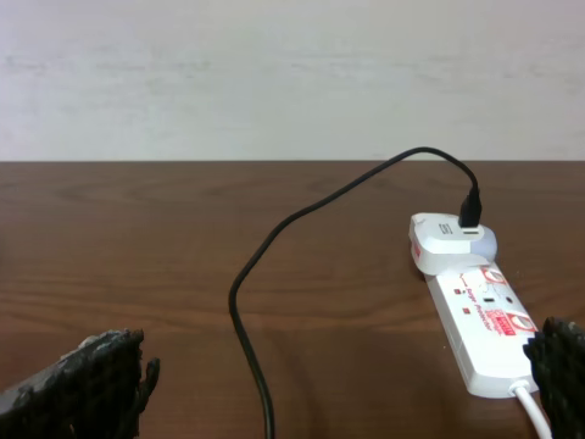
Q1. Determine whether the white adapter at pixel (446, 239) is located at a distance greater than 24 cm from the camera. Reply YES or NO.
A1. YES.

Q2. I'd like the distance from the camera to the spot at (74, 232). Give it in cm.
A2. 46.6

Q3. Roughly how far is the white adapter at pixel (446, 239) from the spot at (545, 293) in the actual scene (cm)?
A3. 11.5

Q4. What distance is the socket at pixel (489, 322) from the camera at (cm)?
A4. 28.5

